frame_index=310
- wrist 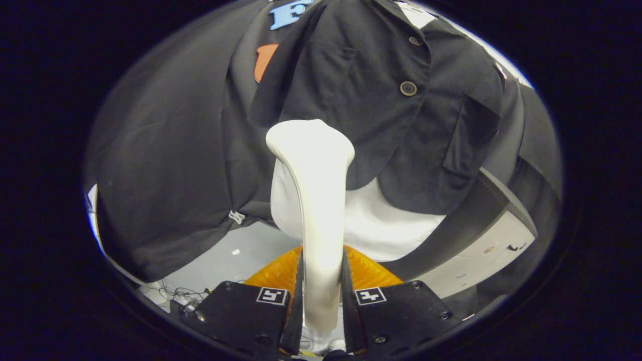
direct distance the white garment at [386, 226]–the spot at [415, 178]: 5 in
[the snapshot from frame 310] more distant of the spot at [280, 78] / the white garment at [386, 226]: The white garment at [386, 226]
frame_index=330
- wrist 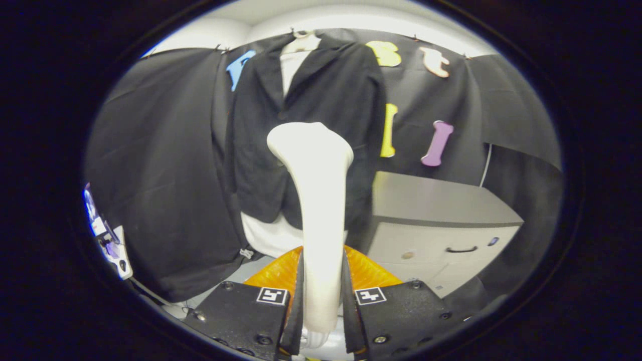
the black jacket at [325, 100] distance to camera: 13 in
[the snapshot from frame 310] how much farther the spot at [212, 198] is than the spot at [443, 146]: 28 in
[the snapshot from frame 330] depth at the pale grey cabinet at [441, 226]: 11 in
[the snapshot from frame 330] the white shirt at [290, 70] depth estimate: 13 in
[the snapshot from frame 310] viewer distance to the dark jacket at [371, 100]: 8 in
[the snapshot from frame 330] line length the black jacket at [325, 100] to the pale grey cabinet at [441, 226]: 17 in
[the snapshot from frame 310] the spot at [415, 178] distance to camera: 9 in
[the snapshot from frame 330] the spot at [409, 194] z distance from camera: 15 in
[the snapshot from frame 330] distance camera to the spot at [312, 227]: 5 in
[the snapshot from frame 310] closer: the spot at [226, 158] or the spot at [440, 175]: The spot at [440, 175]
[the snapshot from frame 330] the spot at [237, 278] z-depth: 40 in
